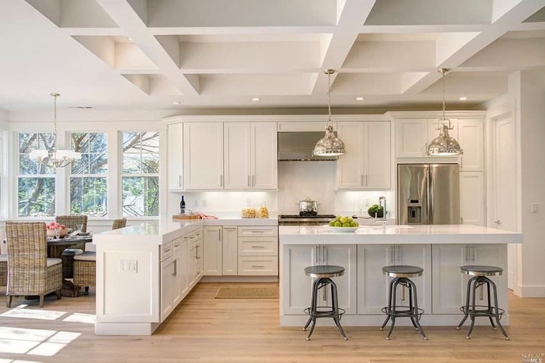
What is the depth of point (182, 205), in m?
7.19
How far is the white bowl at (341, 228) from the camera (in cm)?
444.1
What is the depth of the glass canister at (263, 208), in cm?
724.6
